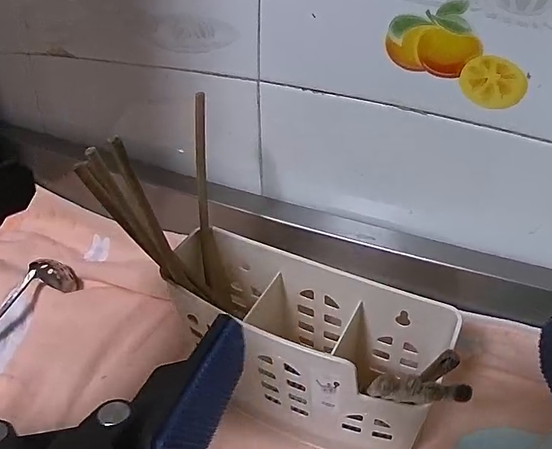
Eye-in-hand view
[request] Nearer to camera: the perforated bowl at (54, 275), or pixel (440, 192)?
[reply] Pixel (440, 192).
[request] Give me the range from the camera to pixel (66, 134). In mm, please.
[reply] Approx. 519 mm.
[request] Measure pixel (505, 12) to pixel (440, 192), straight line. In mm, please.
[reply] Approx. 146 mm.
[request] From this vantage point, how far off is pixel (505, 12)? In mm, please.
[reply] Approx. 236 mm.
